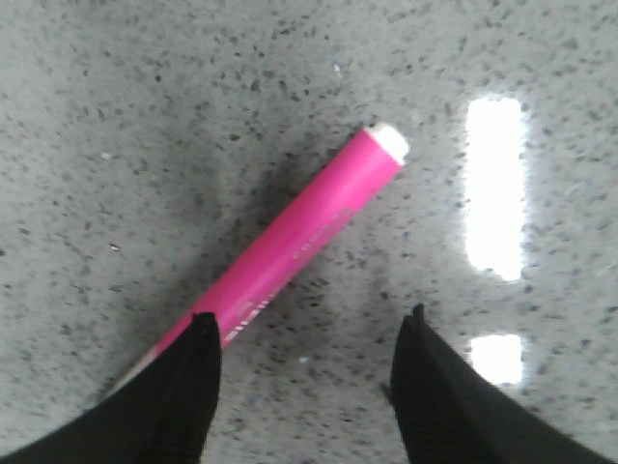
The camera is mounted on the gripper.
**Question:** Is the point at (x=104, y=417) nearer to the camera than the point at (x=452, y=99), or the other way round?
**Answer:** The point at (x=104, y=417)

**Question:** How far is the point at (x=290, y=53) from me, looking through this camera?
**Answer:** About 5.6 inches

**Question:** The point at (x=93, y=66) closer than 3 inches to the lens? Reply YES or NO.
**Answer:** NO

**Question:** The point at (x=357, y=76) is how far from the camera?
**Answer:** About 5.5 inches

